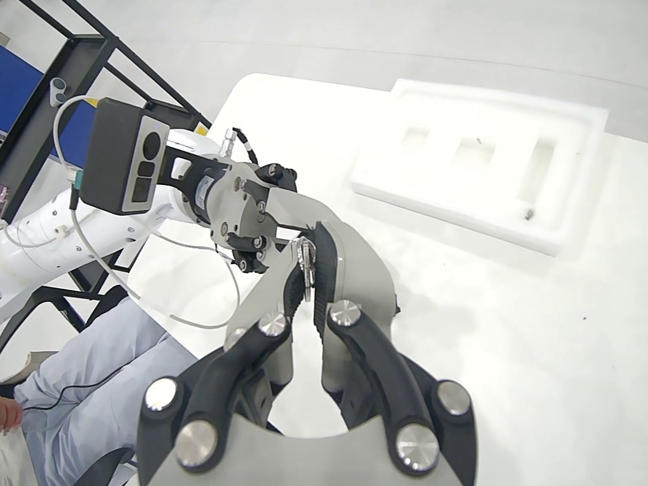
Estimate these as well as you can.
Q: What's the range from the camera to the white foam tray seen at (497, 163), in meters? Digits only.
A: 0.403
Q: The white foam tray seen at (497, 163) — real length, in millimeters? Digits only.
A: 299
